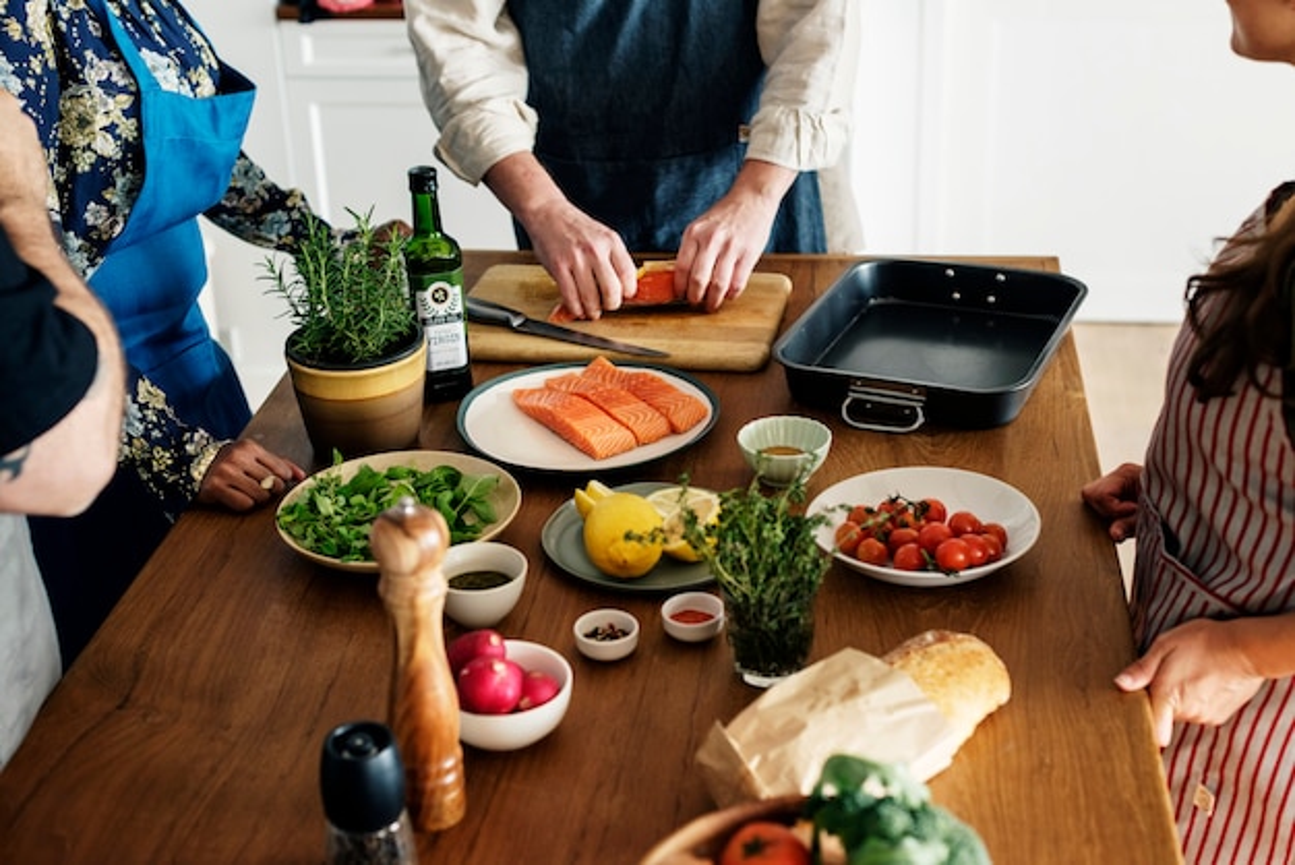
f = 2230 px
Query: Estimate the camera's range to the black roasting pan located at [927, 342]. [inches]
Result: 101.3 in
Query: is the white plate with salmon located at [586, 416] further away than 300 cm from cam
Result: no
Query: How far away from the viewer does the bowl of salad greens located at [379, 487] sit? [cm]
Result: 221.8 cm
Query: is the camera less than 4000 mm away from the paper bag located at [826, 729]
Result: yes
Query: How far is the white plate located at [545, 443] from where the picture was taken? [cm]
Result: 237.0 cm
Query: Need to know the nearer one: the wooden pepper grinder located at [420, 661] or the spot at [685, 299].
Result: the wooden pepper grinder located at [420, 661]
